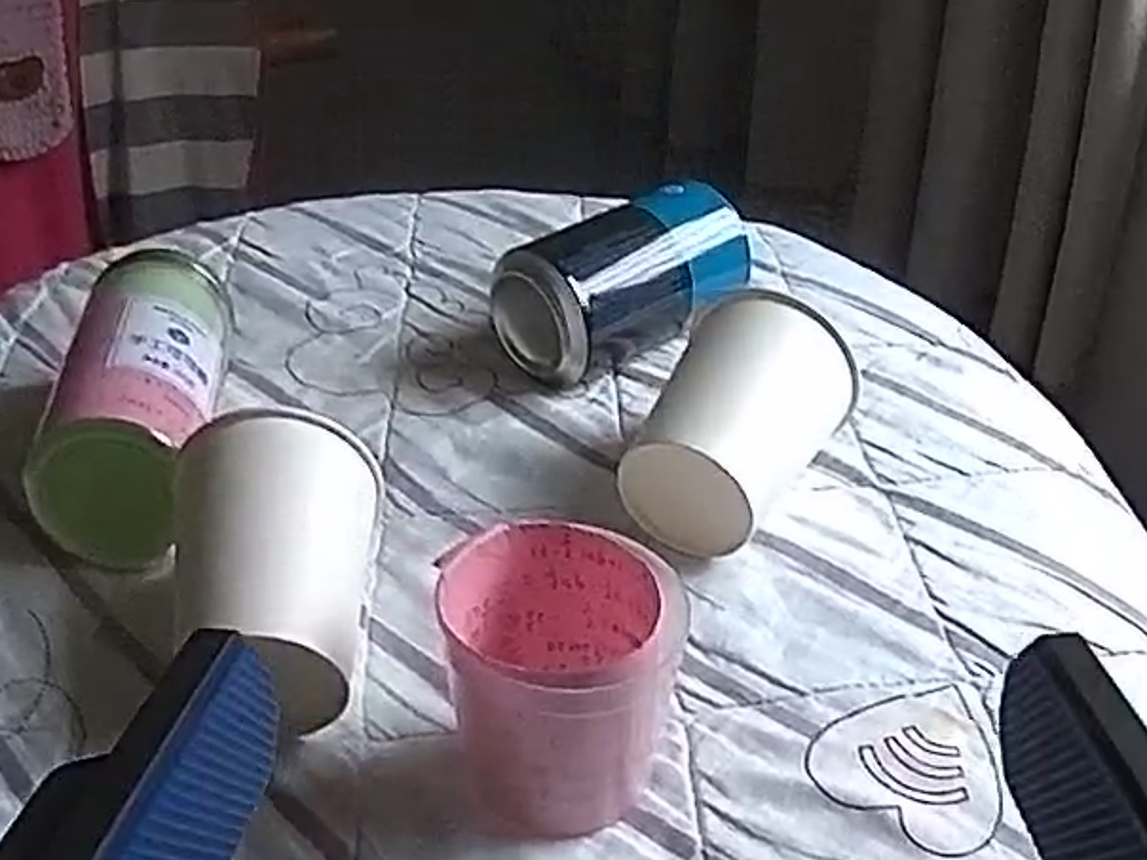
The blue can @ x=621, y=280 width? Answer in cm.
6.4cm
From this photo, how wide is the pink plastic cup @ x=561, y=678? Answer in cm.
6.0cm
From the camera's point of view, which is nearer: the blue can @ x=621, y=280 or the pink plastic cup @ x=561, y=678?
The pink plastic cup
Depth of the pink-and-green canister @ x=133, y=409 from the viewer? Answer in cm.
37.9cm
